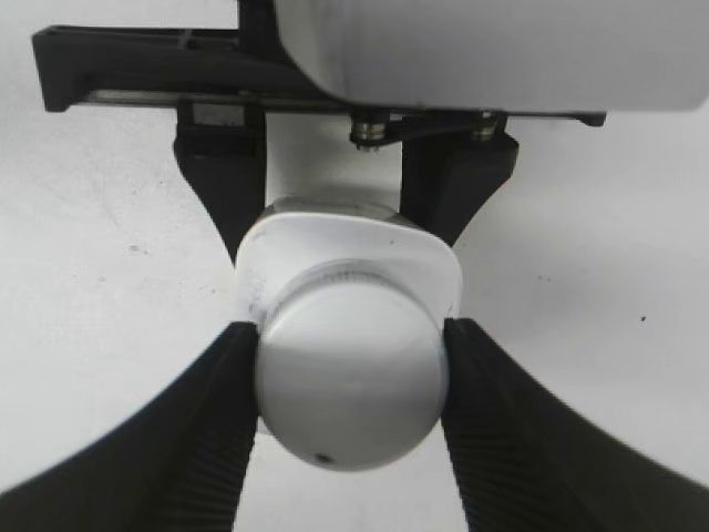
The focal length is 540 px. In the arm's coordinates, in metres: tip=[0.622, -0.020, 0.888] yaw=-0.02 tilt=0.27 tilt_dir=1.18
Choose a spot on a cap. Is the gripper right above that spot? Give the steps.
Cap: pixel (348, 382)
Spot straight below the gripper: (351, 359)
Offset right in the image: about -0.003 m
Offset up in the image: about 0.004 m
Image right, in the arm's axes = (cos(yaw), sin(yaw)) = (cos(-0.02), sin(-0.02)) = (1.000, -0.020)
Image up, in the arm's axes = (-sin(yaw), cos(yaw)) = (0.020, 1.000)
Move = offset right * image right + offset up * image up = -0.003 * (1.000, -0.020) + 0.004 * (0.020, 1.000) = (-0.003, 0.004) m
Goal = tip + move = (0.622, -0.020) + (-0.003, 0.004) = (0.619, -0.016) m
Distance to move = sqrt((-0.003)^2 + 0.004^2) = 0.005 m
Lined up (within 0.02 m)? 0.005 < 0.02, so yes
